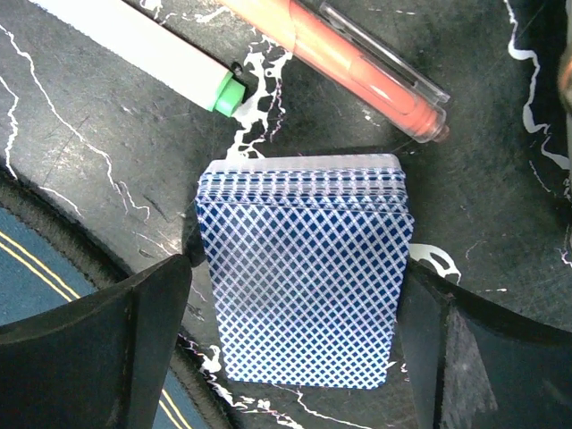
Give the depth of the green-capped pen at (153,54) relative to the camera. Use a full sentence.
The green-capped pen at (153,54) has a depth from the camera of 109 mm.

Do you think the spot at pixel (42,363) or the spot at pixel (424,313) is closer to the camera? Use a full sentence.
In this photo, of the spot at pixel (42,363) and the spot at pixel (424,313), the one closer to the camera is the spot at pixel (42,363).

Give me the depth of the orange-red pen at (349,63). Use a full sentence.
In camera coordinates, the orange-red pen at (349,63) has a depth of 103 mm.

Please tell me the depth of the spot at pixel (457,217) as seen from the camera. Use a full sentence.
The distance from the camera to the spot at pixel (457,217) is 137 mm.

If I'm looking through this camera, how far away is the spot at pixel (379,162)? Use a full sentence.
Looking through the camera, the spot at pixel (379,162) is about 122 mm away.

which is deeper the spot at pixel (221,21) or the spot at pixel (268,284)
Use a full sentence.
Of the spot at pixel (221,21) and the spot at pixel (268,284), the more distant from the viewpoint is the spot at pixel (268,284).

Where along the depth axis is the spot at pixel (271,232), counting from the camera? Use a full sentence.
Seen from the camera, the spot at pixel (271,232) lies at a depth of 118 mm.

Estimate the true distance between the orange-red pen at (349,63) and the green-capped pen at (153,54). Use a full sentence.
distance from the orange-red pen at (349,63) to the green-capped pen at (153,54) is roughly 54 mm

